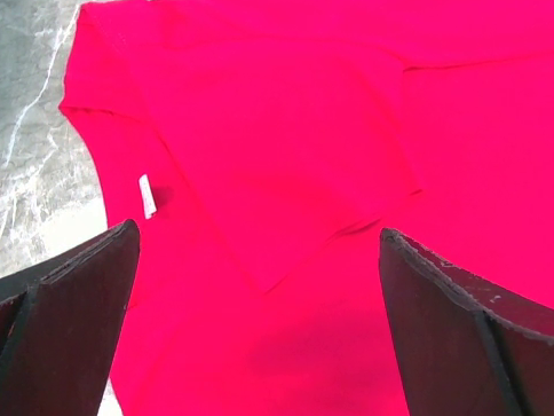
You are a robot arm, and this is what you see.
Q: How far the fingers are from the white neck label at (149, 195)? Reply in plain English.
A: Distance from the fingertips to the white neck label at (149, 195): 181 millimeters.
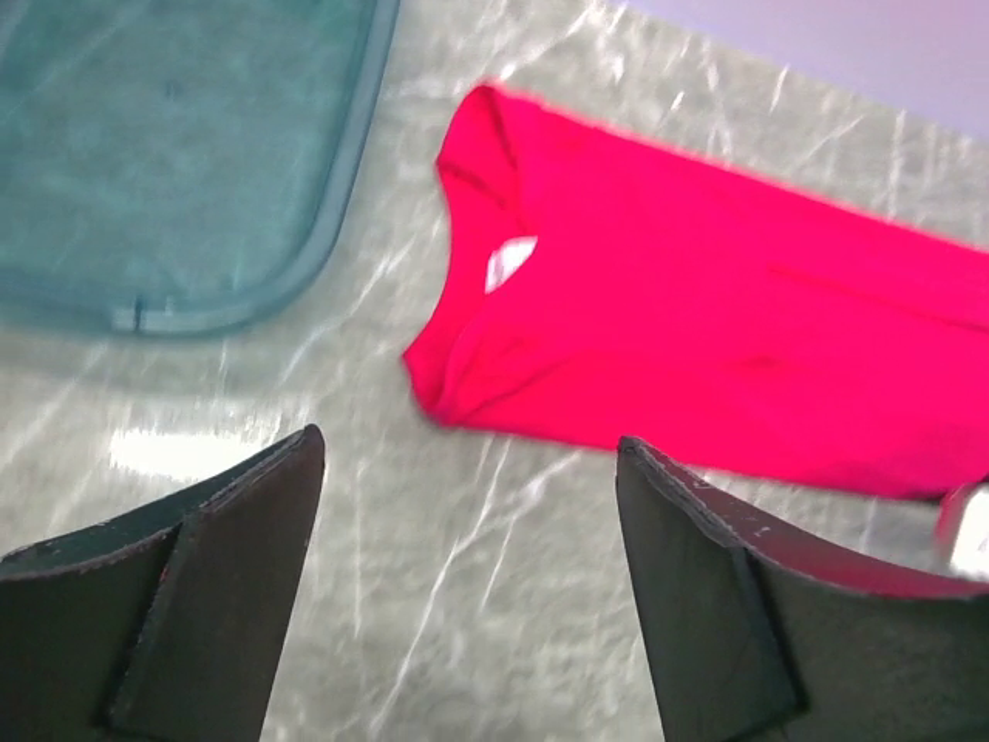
Q: How far the fingers are from the white neck label at (507, 265)? Reply in plain English.
A: Distance from the fingertips to the white neck label at (507, 265): 288 millimeters.
